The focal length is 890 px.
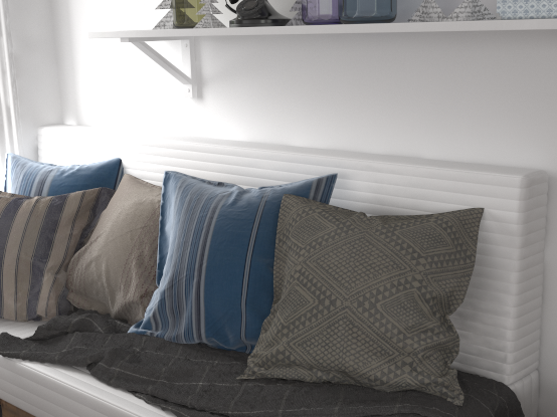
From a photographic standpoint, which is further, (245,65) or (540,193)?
(245,65)

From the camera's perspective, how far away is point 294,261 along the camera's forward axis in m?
2.07

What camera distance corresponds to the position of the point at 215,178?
8.77 ft

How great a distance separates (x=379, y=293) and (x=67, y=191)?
1383 mm

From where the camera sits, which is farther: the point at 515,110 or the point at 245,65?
the point at 245,65

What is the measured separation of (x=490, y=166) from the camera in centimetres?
210

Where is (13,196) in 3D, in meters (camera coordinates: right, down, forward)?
(-0.84, -0.04, 2.85)

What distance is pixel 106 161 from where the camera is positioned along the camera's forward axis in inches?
118

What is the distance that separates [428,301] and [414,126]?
22.1 inches

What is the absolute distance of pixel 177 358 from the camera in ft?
7.14

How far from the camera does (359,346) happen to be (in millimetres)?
1910

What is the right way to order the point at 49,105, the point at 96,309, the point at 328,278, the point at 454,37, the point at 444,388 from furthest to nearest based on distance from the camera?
the point at 49,105, the point at 96,309, the point at 454,37, the point at 328,278, the point at 444,388

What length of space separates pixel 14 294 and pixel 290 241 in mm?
950

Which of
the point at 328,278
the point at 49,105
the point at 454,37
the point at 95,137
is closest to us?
the point at 328,278

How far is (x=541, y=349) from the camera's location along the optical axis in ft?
7.01

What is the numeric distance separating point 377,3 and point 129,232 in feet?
24.6

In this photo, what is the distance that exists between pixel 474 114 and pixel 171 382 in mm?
968

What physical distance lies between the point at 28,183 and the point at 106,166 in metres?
0.27

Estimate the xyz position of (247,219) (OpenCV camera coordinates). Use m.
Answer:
(-0.08, 0.03, 2.23)

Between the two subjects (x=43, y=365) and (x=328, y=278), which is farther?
(x=43, y=365)

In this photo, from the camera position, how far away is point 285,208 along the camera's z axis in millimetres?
2203

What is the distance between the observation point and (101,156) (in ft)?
10.1

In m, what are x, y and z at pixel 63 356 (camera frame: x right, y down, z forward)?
(-0.55, 0.38, 2.25)
